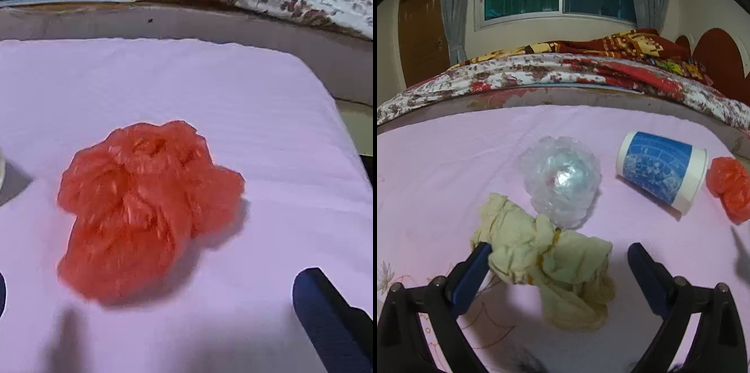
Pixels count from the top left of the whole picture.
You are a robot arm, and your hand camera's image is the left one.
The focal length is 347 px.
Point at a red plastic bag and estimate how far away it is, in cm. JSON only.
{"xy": [139, 206], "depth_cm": 14.1}
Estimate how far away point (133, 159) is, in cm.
15.4
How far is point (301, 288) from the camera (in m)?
0.101
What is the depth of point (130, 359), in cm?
13.4
